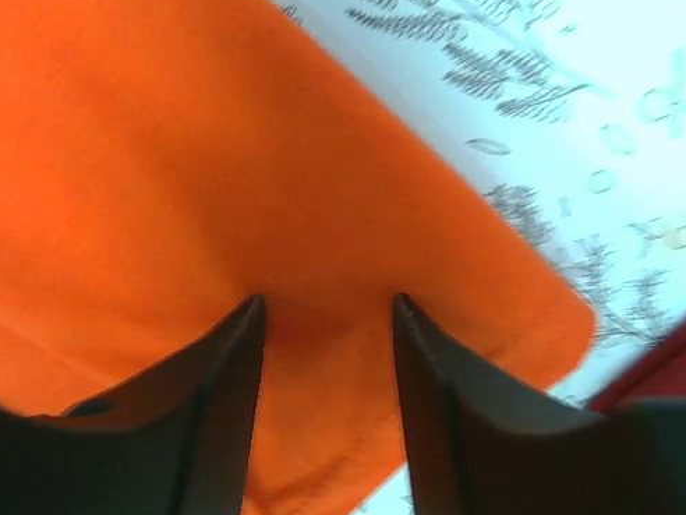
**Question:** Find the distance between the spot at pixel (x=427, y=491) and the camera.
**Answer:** That's 9.3 centimetres.

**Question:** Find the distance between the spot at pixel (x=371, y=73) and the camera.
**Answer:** That's 13.3 centimetres.

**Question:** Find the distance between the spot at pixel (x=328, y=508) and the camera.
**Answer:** That's 16.9 centimetres.

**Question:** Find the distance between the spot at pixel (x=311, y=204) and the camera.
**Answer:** That's 13.9 centimetres.

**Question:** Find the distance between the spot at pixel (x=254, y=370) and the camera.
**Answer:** That's 12.4 centimetres.

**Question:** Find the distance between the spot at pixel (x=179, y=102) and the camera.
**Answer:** That's 13.0 centimetres.

